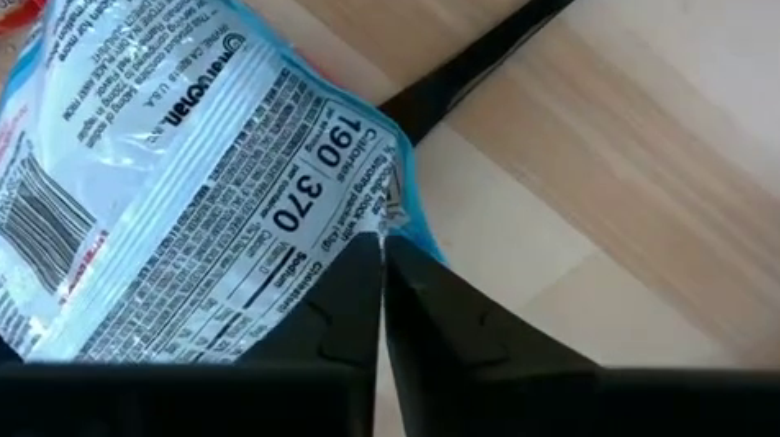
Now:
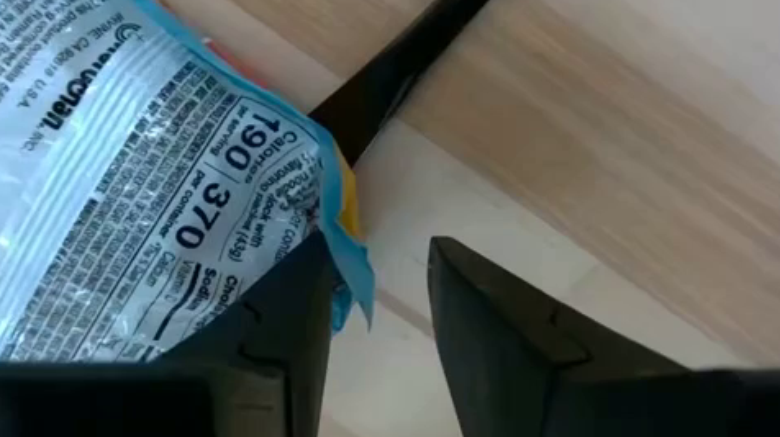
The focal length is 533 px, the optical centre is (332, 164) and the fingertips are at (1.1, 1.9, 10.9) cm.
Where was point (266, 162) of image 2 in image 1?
[356, 163]
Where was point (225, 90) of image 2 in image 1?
[313, 93]
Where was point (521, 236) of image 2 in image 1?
[537, 226]
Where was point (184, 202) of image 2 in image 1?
[281, 190]
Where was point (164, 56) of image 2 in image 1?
[265, 64]
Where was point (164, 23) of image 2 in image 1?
[264, 34]
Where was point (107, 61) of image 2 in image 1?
[221, 69]
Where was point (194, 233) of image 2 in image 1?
[289, 217]
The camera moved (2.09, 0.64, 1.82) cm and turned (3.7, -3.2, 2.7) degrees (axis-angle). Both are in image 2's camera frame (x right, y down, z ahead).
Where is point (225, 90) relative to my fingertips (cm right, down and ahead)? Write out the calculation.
In image 1: (313, 93)
Lens distortion: small
With the camera's turn undone = (313, 93) rotated by (-3.7, 3.2, -2.7) degrees = (340, 128)
Disparity in x = 340 - 225 = 115 px
Pixels from centre = 340 - 332 = 8 px
Depth = (focal length × move right - pixels from centre × move ahead) / disparity = (533 × 2.09 - 8 × 1.82) / 115 = (1113.97 - 14.56) / 115 = 1099.41 / 115 = 9.6 cm
Right of the camera = (x - centre x) × depth / focal length = (225 - 332) × 9.6 / 533 = -1.9 cm
Down from the camera = (y - centre y) × depth / focal length = (90 - 164) × 9.6 / 533 = -1.3 cm
From the fingertips = (right, down, depth) - fingertips = (-1.9, -1.3, 9.6) - (1.1, 1.9, 10.9) = (-3.0, -3.2, -1.3) cm
Between the fingers? no
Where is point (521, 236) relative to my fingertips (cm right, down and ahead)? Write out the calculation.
In image 1: (537, 226)
Lens distortion: small
With the camera's turn undone = (537, 226) rotated by (-3.7, 3.2, -2.7) degrees = (578, 252)
Disparity in x = 578 - 521 = 57 px
Pixels from centre = 578 - 332 = 246 px
Depth = (focal length × move right - pixels from centre × move ahead) / disparity = (533 × 2.09 - 246 × 1.82) / 57 = (1113.97 - 447.72) / 57 = 666.25 / 57 = 11.7 cm
Right of the camera = (x - centre x) × depth / focal length = (521 - 332) × 11.7 / 533 = 4.1 cm
Down from the camera = (y - centre y) × depth / focal length = (236 - 164) × 11.7 / 533 = 1.6 cm
From the fingertips = (right, down, depth) - fingertips = (4.1, 1.6, 11.7) - (1.1, 1.9, 10.9) = (3.0, -0.3, 0.8) cm
Between the fingers? maybe
